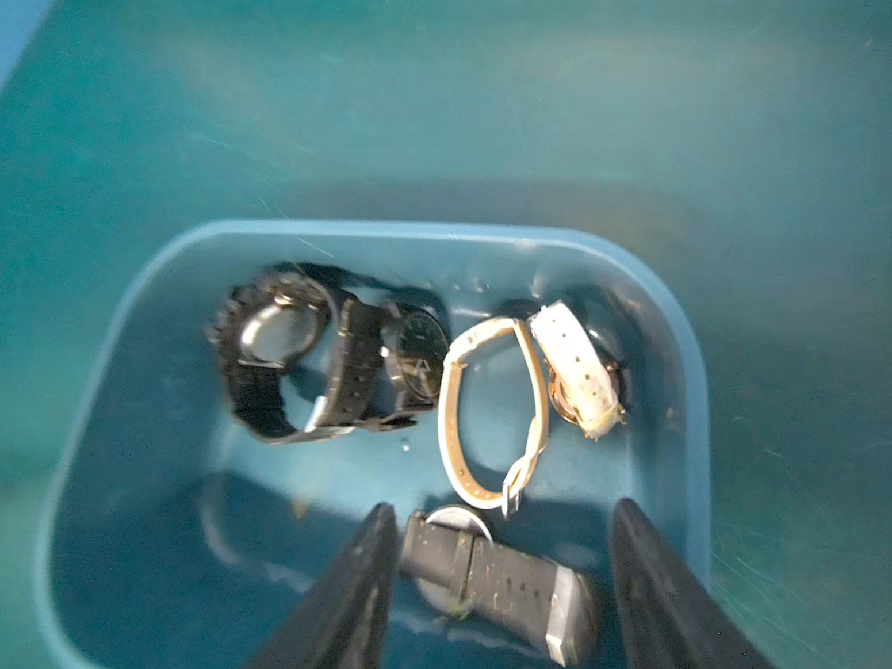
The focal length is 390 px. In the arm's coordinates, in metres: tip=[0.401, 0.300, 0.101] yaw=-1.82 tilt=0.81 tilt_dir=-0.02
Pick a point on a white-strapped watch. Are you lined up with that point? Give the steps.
White-strapped watch: at (485, 499)
Where the gripper would land if it went straight down: (537, 500)
Offset right in the picture ≈ -0.021 m
Offset up in the picture ≈ 0.001 m
Picture right, in the arm's axes = (cos(yaw), sin(yaw)) = (cos(-1.82), sin(-1.82)) = (-0.247, -0.969)
Picture up, in the arm's axes = (-sin(yaw), cos(yaw)) = (0.969, -0.247)
Move = offset right × picture right + offset up × picture up = -0.021 × (-0.247, -0.969) + 0.001 × (0.969, -0.247) = (0.006, 0.020) m
New position = tip + move = (0.401, 0.300) + (0.006, 0.020) = (0.407, 0.320) m
Length of the move = √(0.006² + 0.020²) = 0.021 m
Lined up (within 0.02 m)? 0.021 ≥ 0.02, so no
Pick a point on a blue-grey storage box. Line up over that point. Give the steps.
Blue-grey storage box: at (198, 523)
Where the gripper would land if it went straight down: (537, 500)
Offset right in the picture ≈ -0.170 m
Offset up in the picture ≈ -0.014 m
Picture right, in the arm's axes = (cos(yaw), sin(yaw)) = (cos(-1.82), sin(-1.82)) = (-0.247, -0.969)
Picture up, in the arm's axes = (-sin(yaw), cos(yaw)) = (0.969, -0.247)
Move = offset right × picture right + offset up × picture up = -0.170 × (-0.247, -0.969) + (-0.014) × (0.969, -0.247) = (0.028, 0.168) m
New position = tip + move = (0.401, 0.300) + (0.028, 0.168) = (0.429, 0.468) m
Length of the move = √(0.028² + 0.168²) = 0.170 m
Lined up to begin with (within 0.02 m)? 0.170 ≥ 0.02, so no
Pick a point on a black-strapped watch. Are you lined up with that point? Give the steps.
Black-strapped watch: at (290, 305)
Where the gripper would land if it went straight down: (537, 500)
Offset right in the picture ≈ -0.109 m
Offset up in the picture ≈ 0.080 m
Picture right, in the arm's axes = (cos(yaw), sin(yaw)) = (cos(-1.82), sin(-1.82)) = (-0.247, -0.969)
Picture up, in the arm's axes = (-sin(yaw), cos(yaw)) = (0.969, -0.247)
Move = offset right × picture right + offset up × picture up = -0.109 × (-0.247, -0.969) + 0.080 × (0.969, -0.247) = (0.104, 0.086) m
New position = tip + move = (0.401, 0.300) + (0.104, 0.086) = (0.505, 0.386) m
Length of the move = √(0.104² + 0.086²) = 0.135 m
Lined up (within 0.02 m)? 0.135 ≥ 0.02, so no
